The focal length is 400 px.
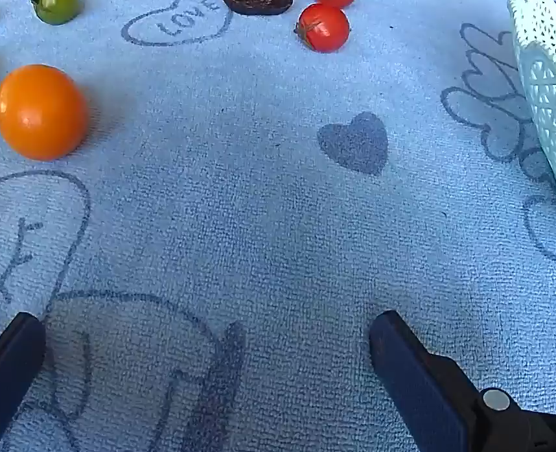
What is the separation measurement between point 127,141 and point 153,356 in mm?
86

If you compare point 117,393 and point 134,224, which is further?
point 134,224

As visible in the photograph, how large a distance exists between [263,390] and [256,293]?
0.03 m

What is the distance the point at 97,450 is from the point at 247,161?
0.361 feet

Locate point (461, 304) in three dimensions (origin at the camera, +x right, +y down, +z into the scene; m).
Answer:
(0.064, 0.027, 0.126)

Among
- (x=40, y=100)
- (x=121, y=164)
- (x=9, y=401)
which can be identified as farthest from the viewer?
(x=121, y=164)

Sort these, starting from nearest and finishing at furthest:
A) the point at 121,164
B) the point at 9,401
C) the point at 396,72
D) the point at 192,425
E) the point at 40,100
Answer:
the point at 9,401
the point at 192,425
the point at 40,100
the point at 121,164
the point at 396,72

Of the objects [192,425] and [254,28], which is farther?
[254,28]

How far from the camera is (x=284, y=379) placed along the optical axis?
0.11 meters

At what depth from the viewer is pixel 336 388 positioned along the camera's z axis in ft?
0.35

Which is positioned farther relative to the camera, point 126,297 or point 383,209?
point 383,209

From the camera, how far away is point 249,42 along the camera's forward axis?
193 millimetres

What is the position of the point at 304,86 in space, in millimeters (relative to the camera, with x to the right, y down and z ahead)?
(14, -64, 176)

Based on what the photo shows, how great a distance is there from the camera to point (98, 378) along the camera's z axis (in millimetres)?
98

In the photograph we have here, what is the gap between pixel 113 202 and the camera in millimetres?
130

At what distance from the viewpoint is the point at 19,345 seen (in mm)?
83

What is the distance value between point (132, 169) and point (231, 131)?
4.2cm

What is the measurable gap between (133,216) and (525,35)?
16.6 centimetres

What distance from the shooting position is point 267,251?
128mm

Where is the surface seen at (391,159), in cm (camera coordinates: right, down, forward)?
(4.7, -2.6, 15.8)

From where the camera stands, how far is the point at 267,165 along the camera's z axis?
148mm

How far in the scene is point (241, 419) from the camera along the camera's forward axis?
9.9cm

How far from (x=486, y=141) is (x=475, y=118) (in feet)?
0.05
